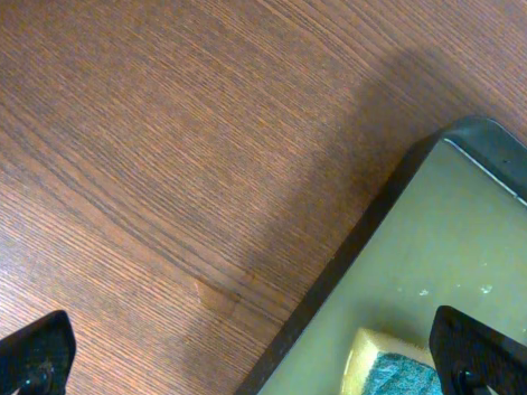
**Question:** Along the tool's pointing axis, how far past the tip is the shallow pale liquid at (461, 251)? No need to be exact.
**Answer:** approximately 13 cm

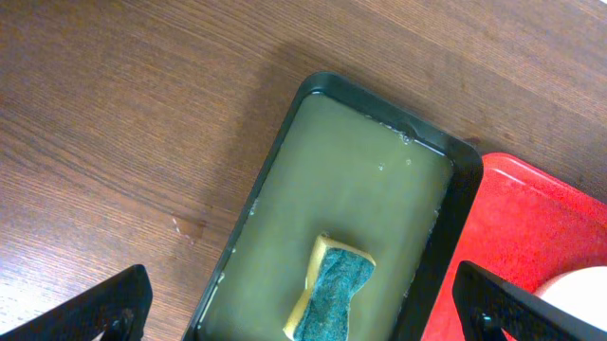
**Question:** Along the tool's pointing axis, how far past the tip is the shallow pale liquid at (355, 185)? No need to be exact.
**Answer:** approximately 20 cm

